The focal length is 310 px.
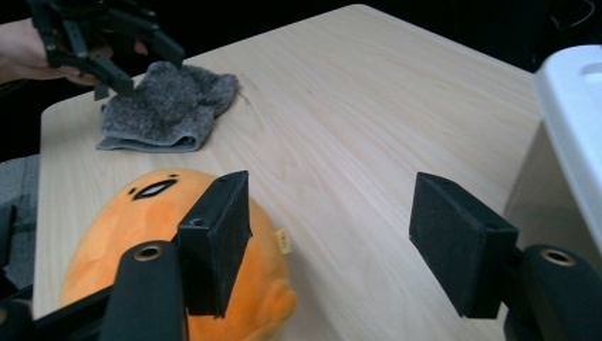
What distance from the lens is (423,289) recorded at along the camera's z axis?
0.231 m

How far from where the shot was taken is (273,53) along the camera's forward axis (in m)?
0.521

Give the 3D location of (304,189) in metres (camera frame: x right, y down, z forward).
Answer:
(0.004, 0.019, 0.310)

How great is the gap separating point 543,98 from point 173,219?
217 millimetres

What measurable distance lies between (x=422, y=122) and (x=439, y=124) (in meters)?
0.019

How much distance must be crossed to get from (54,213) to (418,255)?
0.360 m

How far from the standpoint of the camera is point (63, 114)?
0.452 m

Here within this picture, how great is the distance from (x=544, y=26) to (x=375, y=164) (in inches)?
60.35

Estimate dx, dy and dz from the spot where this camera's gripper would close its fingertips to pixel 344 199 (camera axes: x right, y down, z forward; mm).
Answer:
(33, 21, 184)

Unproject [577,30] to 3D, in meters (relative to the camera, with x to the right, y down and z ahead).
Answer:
(1.279, -0.648, 1.425)

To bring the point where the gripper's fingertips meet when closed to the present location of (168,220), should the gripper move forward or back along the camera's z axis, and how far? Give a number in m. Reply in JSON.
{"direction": "forward", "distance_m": 0.053}

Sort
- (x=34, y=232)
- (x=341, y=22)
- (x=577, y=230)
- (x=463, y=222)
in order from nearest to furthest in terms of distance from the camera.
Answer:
(x=463, y=222) → (x=577, y=230) → (x=341, y=22) → (x=34, y=232)

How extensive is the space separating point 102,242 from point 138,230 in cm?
2.3

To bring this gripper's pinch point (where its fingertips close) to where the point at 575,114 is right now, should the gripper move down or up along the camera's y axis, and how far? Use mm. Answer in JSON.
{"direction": "up", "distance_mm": 34}

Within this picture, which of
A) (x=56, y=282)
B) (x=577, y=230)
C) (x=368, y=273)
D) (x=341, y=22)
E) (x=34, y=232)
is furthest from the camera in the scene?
(x=34, y=232)

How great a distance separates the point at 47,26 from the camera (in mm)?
279

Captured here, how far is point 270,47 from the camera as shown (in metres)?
0.536

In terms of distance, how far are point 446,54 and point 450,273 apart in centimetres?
47.0

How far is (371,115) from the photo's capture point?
380mm

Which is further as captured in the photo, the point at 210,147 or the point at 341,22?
the point at 341,22

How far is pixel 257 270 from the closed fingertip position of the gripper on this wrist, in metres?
0.082

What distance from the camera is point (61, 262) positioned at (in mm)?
279

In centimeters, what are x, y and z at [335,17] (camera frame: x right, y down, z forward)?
(6.8, -29.8, 60.1)

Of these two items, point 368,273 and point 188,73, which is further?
point 188,73

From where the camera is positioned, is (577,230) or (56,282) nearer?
(577,230)

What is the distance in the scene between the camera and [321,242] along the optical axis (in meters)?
0.267

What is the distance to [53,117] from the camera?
449 millimetres
